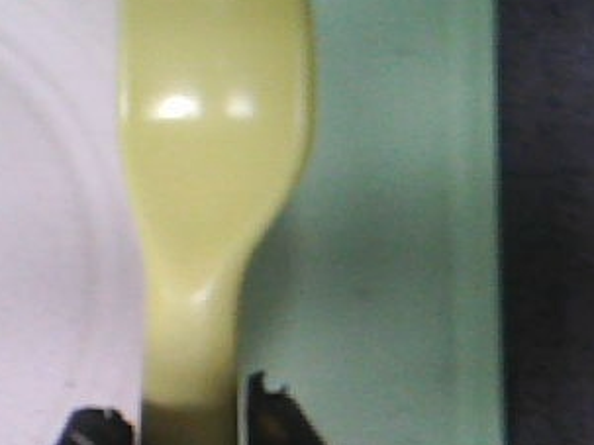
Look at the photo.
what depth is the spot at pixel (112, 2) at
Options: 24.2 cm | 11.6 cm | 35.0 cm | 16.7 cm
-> 24.2 cm
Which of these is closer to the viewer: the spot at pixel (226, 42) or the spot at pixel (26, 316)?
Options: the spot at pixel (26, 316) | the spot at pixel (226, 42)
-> the spot at pixel (226, 42)
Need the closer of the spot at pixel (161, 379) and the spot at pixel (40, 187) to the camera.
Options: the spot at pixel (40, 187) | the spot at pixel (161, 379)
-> the spot at pixel (161, 379)
